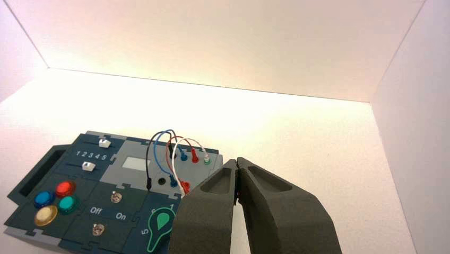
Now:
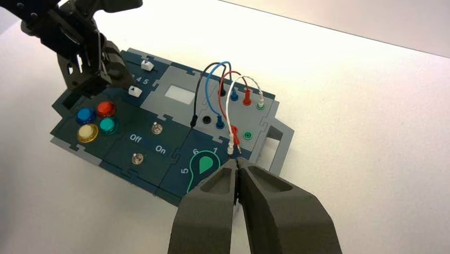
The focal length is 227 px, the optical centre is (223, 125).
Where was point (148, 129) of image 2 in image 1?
[108, 200]
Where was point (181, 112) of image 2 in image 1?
[138, 179]
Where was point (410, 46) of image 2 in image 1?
[320, 96]
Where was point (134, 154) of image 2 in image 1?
[94, 226]
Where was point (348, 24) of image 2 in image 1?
[271, 86]
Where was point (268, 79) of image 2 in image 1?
[215, 138]
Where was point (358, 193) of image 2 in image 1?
hidden
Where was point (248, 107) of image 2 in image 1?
[196, 164]
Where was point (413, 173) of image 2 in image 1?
[345, 194]
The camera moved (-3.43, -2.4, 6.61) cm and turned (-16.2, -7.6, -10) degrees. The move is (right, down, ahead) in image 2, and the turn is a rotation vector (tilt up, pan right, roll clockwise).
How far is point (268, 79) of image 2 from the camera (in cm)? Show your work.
In image 1: (215, 138)
Lens distortion: small
With the camera's turn undone = (215, 138) rotated by (16.2, 7.6, 10) degrees = (249, 74)
Disparity in x = 249 - 268 = -19 px
Pixels from centre = 249 - 223 = 26 px
Depth = (focal length · move right - pixels from centre · move ahead) / disparity = (227 · (-3.43) - 26 · 6.61) / (-19) = (-778.61 - 171.86) / (-19) = -950.47 / (-19) = 50.0 cm
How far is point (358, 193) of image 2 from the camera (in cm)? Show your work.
In image 1: hidden, so can't triangulate
Depth ≈ 37.9 cm
